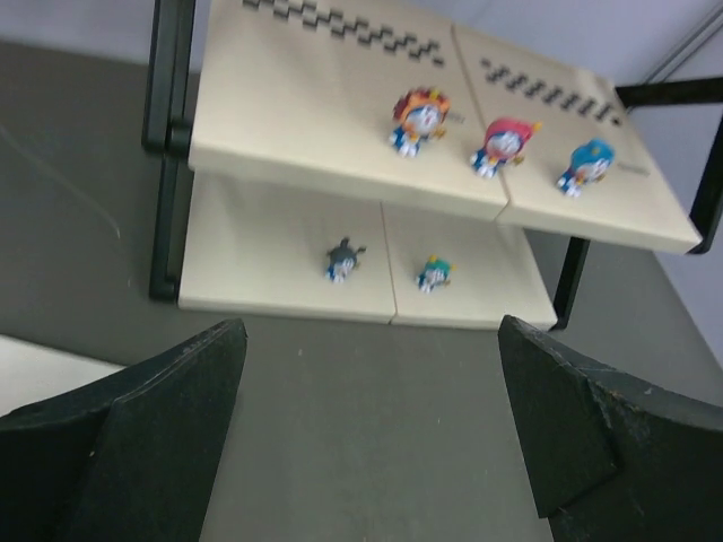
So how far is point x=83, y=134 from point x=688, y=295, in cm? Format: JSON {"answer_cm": 96}
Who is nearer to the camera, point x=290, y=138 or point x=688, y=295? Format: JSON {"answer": "point x=290, y=138"}
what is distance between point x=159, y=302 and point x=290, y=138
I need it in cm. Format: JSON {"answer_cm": 24}
